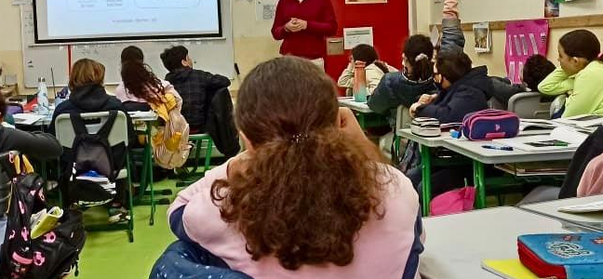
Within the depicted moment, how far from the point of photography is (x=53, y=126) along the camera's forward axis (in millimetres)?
4228

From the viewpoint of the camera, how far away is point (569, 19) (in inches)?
195

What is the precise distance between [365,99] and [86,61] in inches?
79.4

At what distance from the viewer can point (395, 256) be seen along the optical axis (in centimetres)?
125

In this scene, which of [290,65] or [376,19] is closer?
[290,65]

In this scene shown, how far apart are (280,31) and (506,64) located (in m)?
1.94

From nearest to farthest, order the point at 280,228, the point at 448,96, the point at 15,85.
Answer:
1. the point at 280,228
2. the point at 448,96
3. the point at 15,85

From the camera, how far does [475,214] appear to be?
1.87 meters

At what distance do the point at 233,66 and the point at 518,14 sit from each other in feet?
8.86

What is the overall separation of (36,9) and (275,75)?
595cm

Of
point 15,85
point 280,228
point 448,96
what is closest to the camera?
point 280,228

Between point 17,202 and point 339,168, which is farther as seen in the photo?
point 17,202

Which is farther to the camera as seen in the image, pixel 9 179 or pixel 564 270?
pixel 9 179

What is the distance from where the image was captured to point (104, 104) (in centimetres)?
436

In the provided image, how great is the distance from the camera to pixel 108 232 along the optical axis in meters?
4.53

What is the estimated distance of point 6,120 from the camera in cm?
454

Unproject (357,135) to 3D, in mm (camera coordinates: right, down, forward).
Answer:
(111, -9, 1485)

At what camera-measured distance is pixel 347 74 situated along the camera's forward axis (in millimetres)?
6308

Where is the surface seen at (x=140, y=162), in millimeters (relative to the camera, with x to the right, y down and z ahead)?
(-1084, 154, 4981)

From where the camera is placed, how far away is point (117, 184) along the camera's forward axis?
4692 millimetres

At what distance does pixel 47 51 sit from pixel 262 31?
2029mm

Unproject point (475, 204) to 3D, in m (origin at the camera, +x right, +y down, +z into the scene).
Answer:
(0.73, 0.27, 3.21)

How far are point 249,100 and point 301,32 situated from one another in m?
5.24
